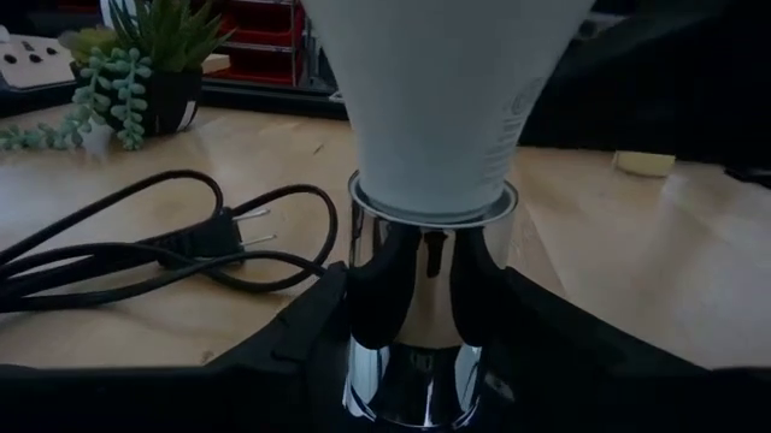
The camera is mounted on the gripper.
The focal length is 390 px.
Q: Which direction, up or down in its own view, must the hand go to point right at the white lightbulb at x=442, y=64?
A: up
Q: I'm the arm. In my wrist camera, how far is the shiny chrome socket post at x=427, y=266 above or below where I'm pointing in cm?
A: up by 1.8
